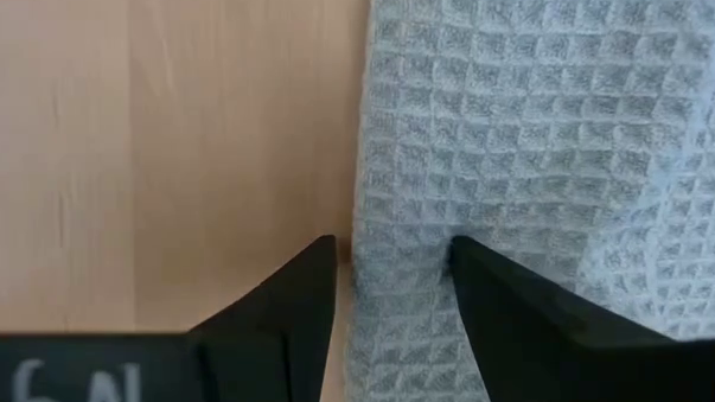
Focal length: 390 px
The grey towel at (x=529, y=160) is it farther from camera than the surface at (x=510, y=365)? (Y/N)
Y
